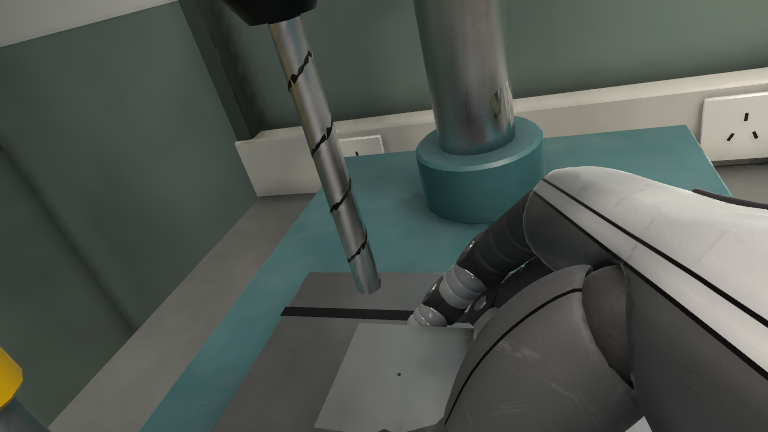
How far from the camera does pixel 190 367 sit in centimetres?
29.0

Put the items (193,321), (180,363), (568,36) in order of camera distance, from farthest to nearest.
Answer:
(568,36) > (193,321) > (180,363)

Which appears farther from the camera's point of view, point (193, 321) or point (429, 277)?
point (193, 321)

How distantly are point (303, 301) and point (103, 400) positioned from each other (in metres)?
0.287

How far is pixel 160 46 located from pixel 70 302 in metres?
0.692

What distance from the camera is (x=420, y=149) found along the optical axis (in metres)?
0.369

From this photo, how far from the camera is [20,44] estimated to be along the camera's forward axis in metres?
0.775

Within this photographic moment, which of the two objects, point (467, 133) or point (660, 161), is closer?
point (467, 133)

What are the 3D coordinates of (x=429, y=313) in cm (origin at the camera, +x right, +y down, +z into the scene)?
(1.8, 3.9, 18.1)

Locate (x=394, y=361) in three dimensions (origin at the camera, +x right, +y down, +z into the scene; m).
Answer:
(0.004, 0.054, 0.170)

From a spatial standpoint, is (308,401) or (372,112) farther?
(372,112)

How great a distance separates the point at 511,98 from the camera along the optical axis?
0.333 meters

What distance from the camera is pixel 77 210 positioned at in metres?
0.987

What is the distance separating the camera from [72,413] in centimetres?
43.4

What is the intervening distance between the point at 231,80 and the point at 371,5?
8.79 inches

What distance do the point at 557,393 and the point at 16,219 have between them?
1186mm

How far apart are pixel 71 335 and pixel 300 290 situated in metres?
1.024

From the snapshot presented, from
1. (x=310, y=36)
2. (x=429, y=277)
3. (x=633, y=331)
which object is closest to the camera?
(x=633, y=331)

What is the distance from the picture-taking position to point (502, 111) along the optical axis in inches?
12.85

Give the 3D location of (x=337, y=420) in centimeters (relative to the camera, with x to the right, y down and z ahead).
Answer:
(-1.6, 6.9, 15.4)

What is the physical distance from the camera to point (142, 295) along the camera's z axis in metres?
1.103

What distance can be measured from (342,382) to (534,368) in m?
0.103

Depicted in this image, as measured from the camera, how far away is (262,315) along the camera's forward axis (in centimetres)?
31.8
